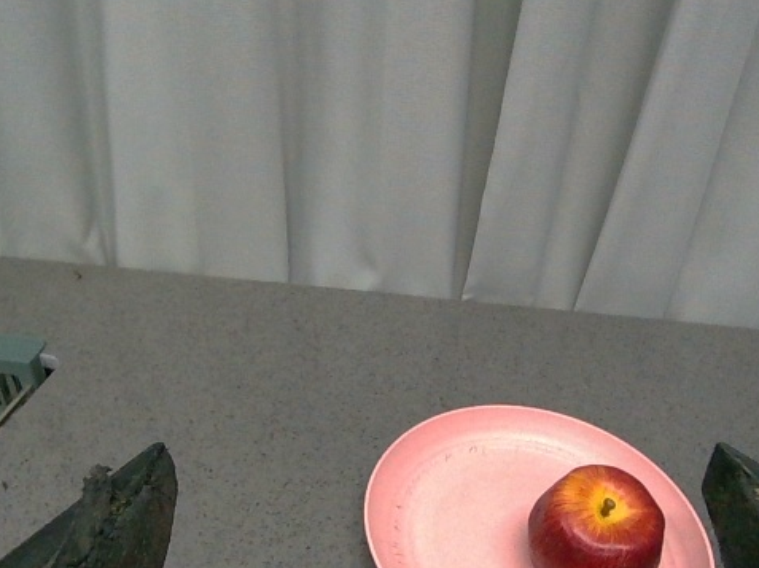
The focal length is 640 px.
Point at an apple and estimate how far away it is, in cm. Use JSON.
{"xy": [595, 525], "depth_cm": 36.5}
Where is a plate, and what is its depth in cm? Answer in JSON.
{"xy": [455, 489], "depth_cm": 47.5}
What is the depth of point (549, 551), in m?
0.374
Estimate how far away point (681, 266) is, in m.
0.686
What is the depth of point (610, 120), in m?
0.609
